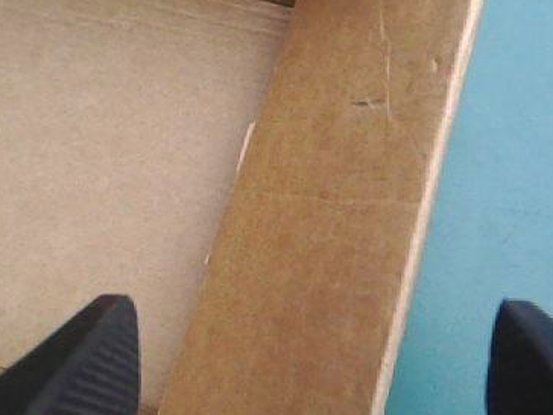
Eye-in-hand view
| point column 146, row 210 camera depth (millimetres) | 319 |
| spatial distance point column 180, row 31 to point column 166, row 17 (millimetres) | 9 |
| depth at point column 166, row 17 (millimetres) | 334 |
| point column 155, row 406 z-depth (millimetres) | 305 |
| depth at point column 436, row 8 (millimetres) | 219 |
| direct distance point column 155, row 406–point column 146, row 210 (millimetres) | 78 |
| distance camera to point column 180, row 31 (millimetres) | 332 |
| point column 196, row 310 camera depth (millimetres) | 290 |
